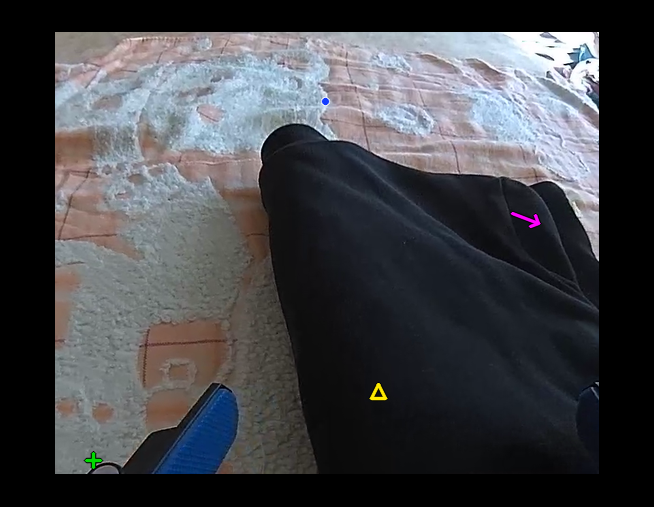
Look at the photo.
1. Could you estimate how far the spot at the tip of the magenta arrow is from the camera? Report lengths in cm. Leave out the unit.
24.3
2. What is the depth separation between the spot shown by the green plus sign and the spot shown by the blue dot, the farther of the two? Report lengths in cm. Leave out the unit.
25.4
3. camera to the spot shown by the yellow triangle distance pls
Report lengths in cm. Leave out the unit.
13.9
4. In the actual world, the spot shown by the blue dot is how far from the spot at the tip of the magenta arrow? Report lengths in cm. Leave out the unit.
26.0
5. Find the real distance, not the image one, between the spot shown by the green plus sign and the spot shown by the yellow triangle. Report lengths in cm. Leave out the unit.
14.4
